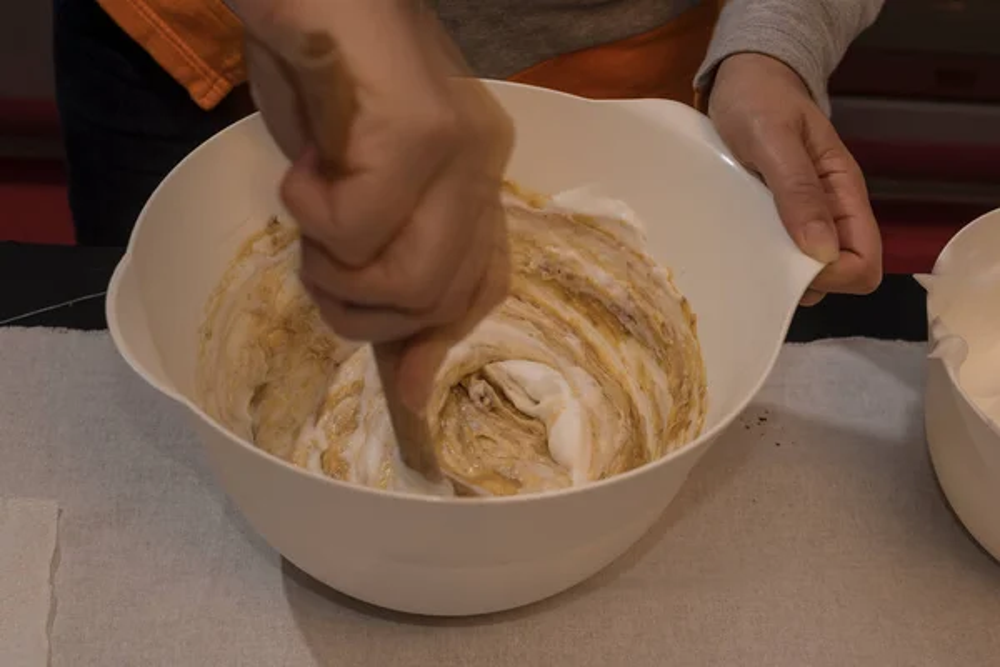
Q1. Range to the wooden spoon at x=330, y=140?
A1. 56.4 centimetres

